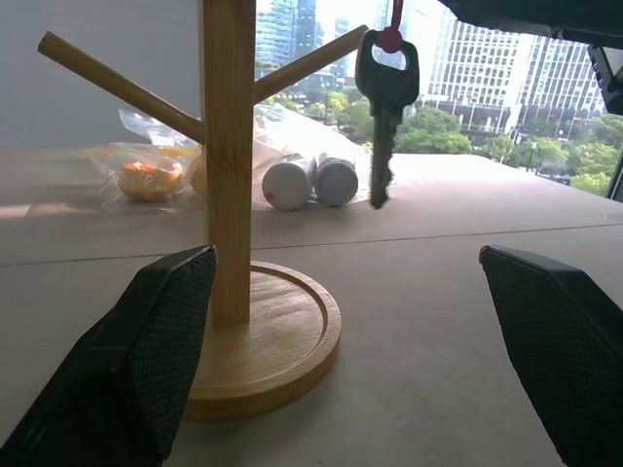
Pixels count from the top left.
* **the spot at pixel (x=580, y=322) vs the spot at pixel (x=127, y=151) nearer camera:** The spot at pixel (x=580, y=322).
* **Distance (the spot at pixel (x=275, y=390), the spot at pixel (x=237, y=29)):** 15.0 centimeters.
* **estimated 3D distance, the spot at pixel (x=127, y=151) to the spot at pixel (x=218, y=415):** 34.8 centimeters.
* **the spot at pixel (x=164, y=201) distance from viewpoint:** 40.1 centimeters.
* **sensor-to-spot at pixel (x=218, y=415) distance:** 15.7 centimeters.
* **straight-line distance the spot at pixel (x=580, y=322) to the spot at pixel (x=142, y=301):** 7.6 centimeters.
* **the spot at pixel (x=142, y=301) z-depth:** 6.7 centimeters.
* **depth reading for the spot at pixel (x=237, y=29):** 15.0 centimeters.
